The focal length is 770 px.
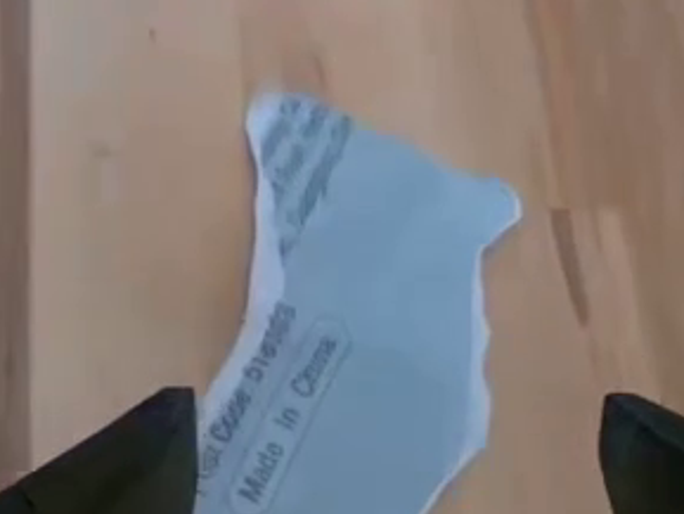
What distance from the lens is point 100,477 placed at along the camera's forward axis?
0.076 meters

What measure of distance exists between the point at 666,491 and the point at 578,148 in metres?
0.115

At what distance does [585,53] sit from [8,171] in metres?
0.140

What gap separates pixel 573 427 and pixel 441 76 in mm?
87

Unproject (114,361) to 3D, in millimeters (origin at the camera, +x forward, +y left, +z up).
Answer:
(152, 45, -21)

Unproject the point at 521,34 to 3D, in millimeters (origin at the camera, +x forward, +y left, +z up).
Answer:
(195, -45, 56)

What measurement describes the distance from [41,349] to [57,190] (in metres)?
0.034

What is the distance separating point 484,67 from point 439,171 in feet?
0.103

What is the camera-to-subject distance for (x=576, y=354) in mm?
170

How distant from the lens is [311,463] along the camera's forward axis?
0.152 meters

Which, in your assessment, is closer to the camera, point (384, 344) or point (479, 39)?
point (384, 344)

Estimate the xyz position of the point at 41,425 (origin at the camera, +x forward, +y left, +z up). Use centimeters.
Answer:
(14.6, 5.8, -3.2)

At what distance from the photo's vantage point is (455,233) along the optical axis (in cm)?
17.4

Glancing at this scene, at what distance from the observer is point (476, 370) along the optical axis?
0.165 m

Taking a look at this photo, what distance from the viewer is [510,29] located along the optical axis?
19.5 centimetres

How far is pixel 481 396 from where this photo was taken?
16.3 cm

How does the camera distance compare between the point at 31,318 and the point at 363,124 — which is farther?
the point at 363,124

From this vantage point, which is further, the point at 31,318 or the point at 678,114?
the point at 678,114

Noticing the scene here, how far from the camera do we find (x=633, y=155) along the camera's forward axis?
0.622 ft

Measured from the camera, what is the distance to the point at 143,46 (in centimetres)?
17.6

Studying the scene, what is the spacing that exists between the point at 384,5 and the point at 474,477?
0.371 feet
